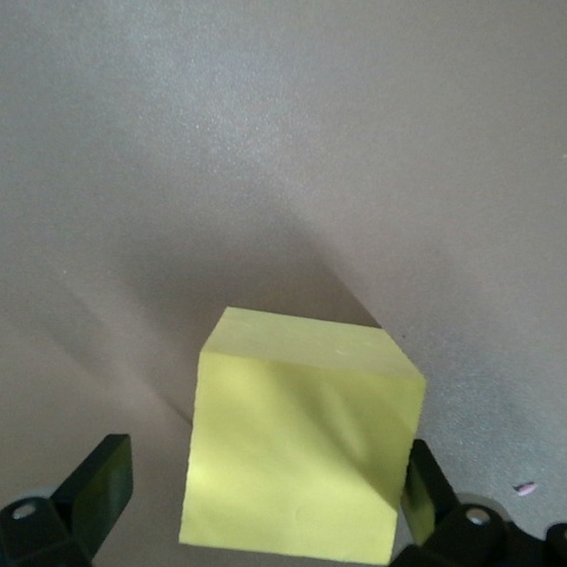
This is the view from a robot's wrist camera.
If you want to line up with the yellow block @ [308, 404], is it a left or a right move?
right
